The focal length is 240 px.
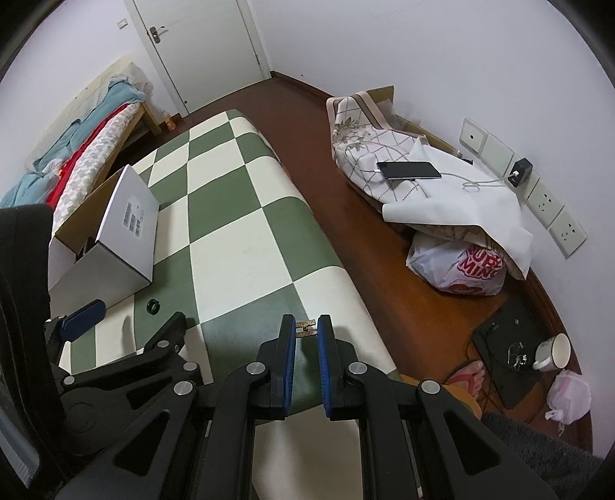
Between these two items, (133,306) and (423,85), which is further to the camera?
(423,85)

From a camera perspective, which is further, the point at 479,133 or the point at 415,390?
the point at 479,133

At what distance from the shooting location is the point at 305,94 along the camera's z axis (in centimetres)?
134.9

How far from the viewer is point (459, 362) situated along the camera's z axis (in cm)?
45.6

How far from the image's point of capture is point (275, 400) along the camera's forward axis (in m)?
0.06

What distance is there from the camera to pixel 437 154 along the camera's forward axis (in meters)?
0.53

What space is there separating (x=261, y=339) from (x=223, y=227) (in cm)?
10.7

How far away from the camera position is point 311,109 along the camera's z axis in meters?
1.20

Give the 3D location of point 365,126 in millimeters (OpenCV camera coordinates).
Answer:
(179, -405, 617)

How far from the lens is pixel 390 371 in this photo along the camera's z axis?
4.75 inches

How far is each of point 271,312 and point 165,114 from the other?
225.0cm

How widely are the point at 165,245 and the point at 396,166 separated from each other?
1.721 feet

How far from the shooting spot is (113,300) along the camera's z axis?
0.585 feet

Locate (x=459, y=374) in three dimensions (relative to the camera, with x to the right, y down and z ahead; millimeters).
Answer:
(357, 263, 421)

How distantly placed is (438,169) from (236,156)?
19.94 inches

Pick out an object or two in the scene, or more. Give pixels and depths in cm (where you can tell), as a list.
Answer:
- mug [554, 352]
- charging phone [409, 170]: 51.0 cm
- plastic bag [461, 269]: 43.3 cm
- sandal [471, 378]: 39.7 cm

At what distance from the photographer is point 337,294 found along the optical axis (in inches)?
5.88
